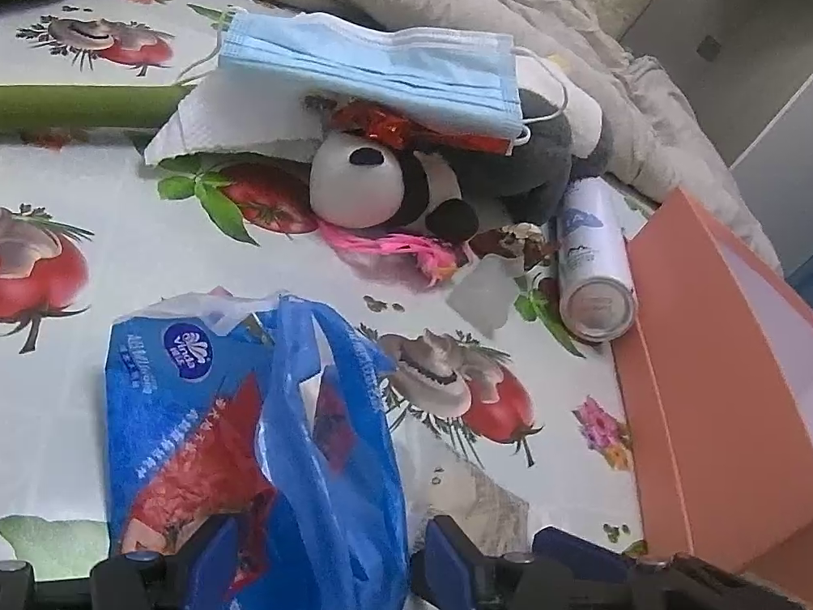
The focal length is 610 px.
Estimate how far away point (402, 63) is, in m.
0.335
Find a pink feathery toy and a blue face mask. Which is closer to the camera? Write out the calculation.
Pink feathery toy: at (389, 258), depth ≈ 37.2 cm
Blue face mask: at (448, 78), depth ≈ 33.0 cm
Depths: 33.0 < 37.2
Closer: blue face mask
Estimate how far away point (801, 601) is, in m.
0.253
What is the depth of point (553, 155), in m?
0.398
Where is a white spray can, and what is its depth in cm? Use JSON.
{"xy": [597, 287], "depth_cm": 40.5}
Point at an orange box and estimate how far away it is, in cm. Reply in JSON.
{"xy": [772, 469], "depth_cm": 25.0}
